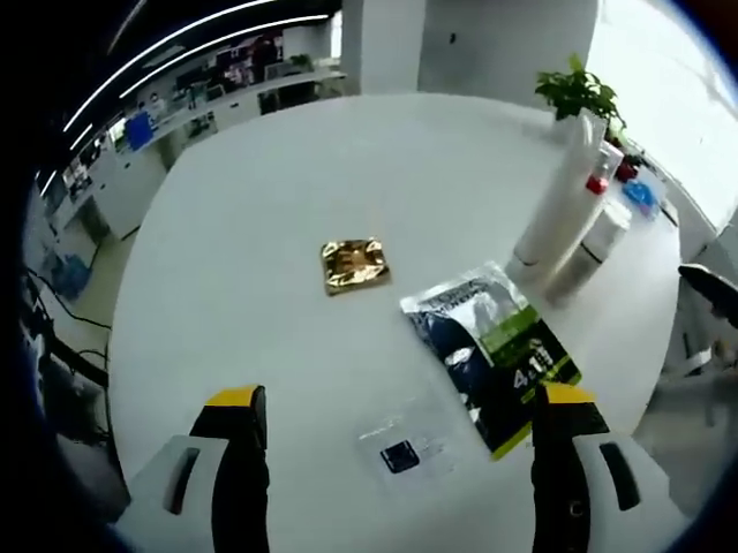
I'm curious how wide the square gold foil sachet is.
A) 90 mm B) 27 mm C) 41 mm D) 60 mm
D)
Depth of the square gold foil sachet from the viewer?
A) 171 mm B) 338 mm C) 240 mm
C)
